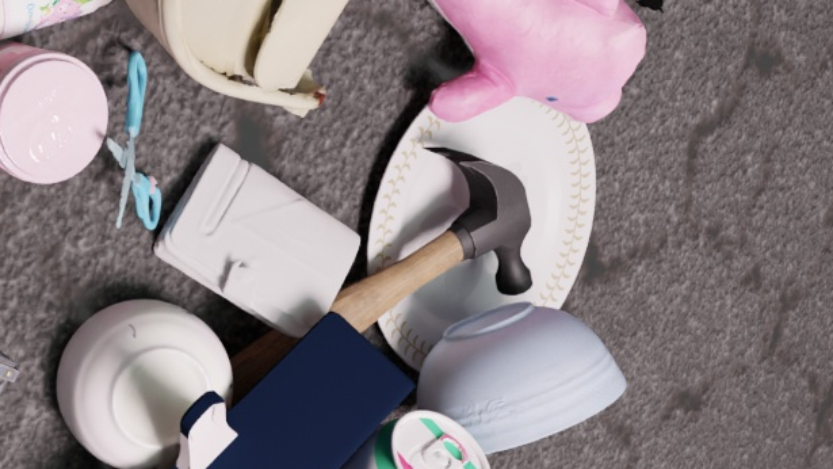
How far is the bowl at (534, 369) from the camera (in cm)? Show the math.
Endpoints: (418, 407), (599, 337)
Real size ≈ 13.7 cm
Size in pixels = √((599 - 418)² + (407 - 337)²) = 194 px
Focal length ≈ 1240 px
Depth = focal length × real size / size in pixels = 1240 × 13.7 / 194 = 87.6 cm
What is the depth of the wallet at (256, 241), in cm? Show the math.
Endpoints: (182, 195), (337, 293)
Real size ≈ 11.4 cm
Size in pixels = √((337 - 182)² + (293 - 195)²) = 183 px
Depth = focal length × real size / size in pixels = 1240 × 11.4 / 183 = 77.2 cm
